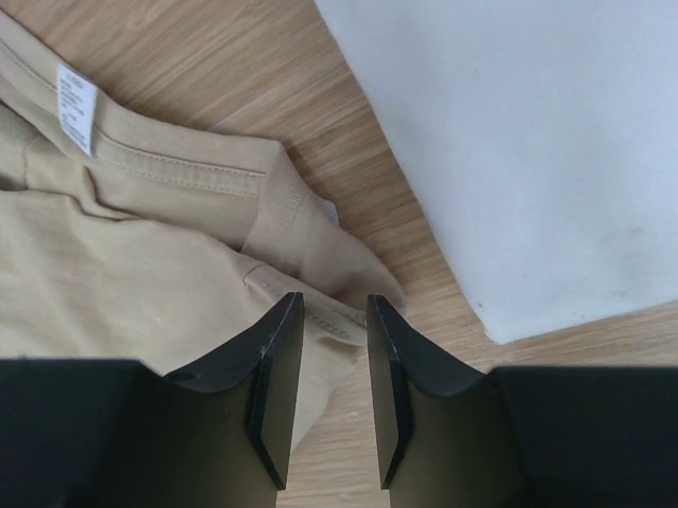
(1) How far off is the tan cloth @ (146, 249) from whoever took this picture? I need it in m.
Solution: 0.192 m.
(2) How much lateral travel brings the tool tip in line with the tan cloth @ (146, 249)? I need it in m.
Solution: 0.088 m left.
